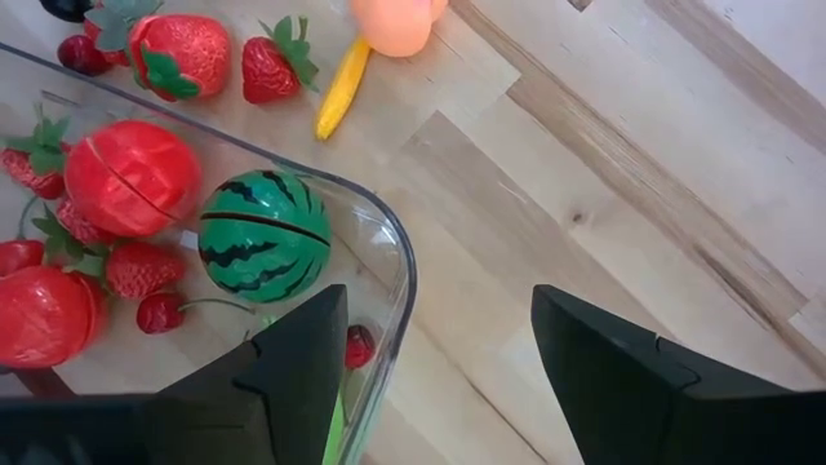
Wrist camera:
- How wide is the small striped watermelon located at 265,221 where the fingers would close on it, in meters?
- Maybe 0.057 m.
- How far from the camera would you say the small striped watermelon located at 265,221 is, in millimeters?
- It's 179 mm away.
